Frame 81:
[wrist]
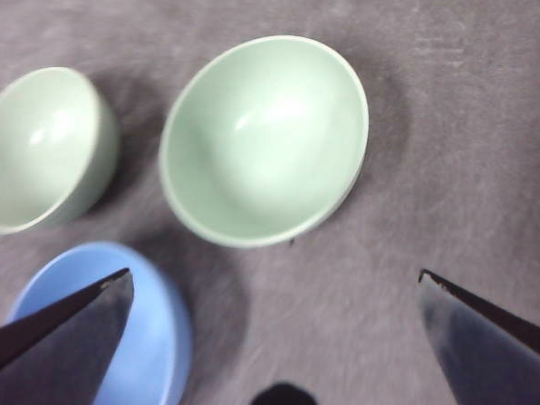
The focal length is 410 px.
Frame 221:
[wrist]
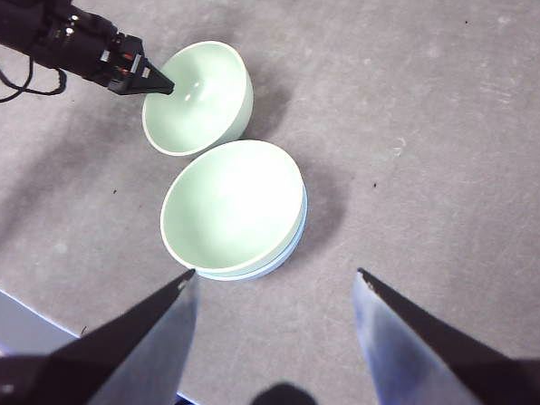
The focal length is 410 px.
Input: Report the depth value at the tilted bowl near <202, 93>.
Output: 0.505 meters
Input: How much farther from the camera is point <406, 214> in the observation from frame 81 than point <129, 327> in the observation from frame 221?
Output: 0.169 meters
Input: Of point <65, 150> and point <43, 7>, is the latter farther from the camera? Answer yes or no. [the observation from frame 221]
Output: no
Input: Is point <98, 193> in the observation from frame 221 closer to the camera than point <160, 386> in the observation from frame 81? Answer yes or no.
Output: no
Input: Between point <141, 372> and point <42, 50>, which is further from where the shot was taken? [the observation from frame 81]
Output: point <42, 50>
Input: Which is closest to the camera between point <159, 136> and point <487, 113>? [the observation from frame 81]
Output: point <487, 113>
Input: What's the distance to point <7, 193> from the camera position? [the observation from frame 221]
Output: 0.528 meters
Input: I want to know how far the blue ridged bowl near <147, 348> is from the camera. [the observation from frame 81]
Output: 0.298 meters
